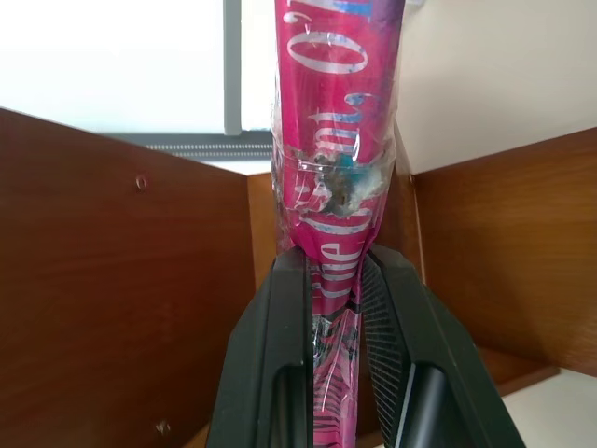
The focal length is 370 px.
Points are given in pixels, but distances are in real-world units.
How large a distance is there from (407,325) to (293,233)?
0.036m

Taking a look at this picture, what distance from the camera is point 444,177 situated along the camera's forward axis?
1.144 feet

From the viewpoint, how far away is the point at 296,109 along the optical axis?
76 mm

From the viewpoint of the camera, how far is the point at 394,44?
0.070m

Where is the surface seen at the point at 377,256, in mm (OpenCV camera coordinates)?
(18, 7, 86)

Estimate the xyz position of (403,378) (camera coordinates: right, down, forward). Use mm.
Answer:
(18, 27, 63)

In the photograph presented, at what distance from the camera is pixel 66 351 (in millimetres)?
146

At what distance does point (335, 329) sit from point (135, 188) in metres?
0.135

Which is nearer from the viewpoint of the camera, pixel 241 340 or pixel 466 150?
pixel 241 340

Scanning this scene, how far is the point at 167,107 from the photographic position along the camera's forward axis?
60.4cm

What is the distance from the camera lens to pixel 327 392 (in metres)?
0.112

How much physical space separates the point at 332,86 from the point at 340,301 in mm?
55

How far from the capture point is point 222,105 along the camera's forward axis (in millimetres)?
645

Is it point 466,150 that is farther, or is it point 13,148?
point 466,150

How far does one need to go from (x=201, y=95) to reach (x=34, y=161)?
1.720 feet

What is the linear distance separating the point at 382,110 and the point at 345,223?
0.026 meters

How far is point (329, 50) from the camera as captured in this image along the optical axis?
68 millimetres

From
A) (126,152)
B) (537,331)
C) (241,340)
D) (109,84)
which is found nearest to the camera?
(241,340)

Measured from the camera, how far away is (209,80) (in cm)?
61.5

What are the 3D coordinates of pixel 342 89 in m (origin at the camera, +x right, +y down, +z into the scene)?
(0.008, -0.026, 0.071)

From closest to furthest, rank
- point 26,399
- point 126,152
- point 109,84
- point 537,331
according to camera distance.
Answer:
1. point 26,399
2. point 126,152
3. point 537,331
4. point 109,84

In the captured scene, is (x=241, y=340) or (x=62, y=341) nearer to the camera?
(x=241, y=340)

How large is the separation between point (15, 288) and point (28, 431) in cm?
5.2
